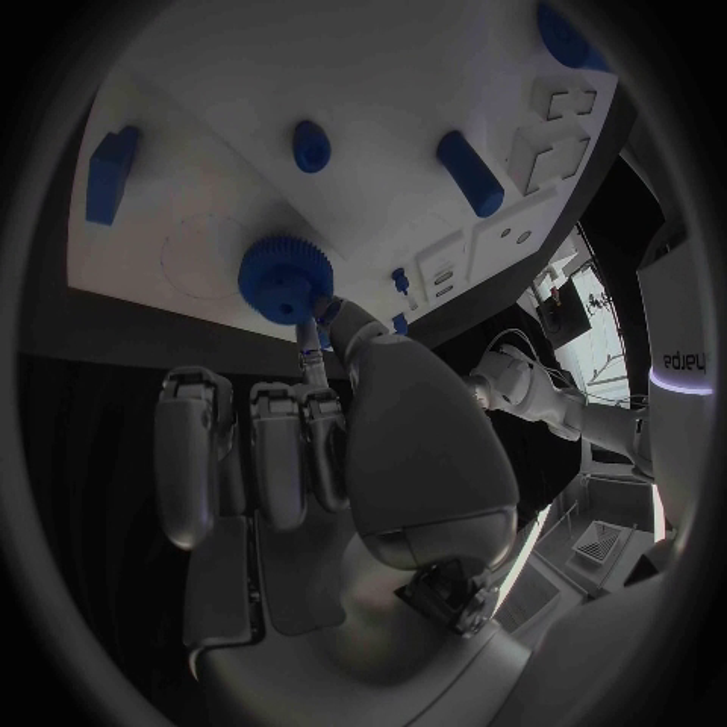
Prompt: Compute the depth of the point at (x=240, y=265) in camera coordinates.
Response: 11.5 centimetres

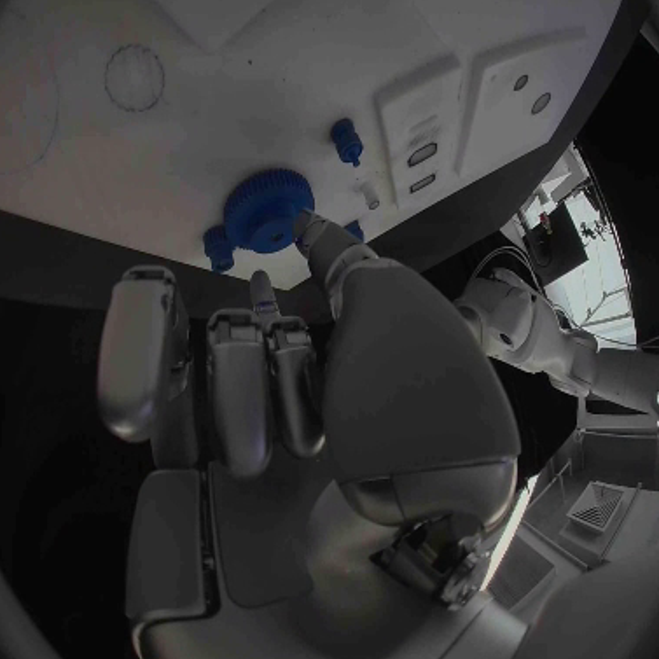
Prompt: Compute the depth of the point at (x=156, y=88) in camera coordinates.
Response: 5.3 centimetres

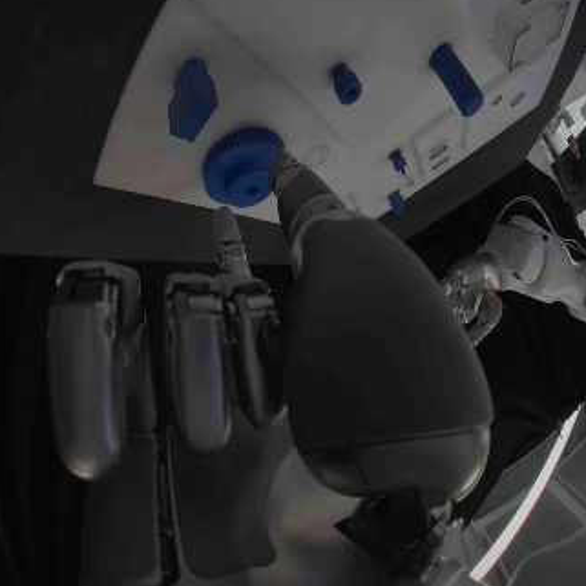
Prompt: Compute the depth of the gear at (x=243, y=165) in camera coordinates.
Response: 14.2 centimetres

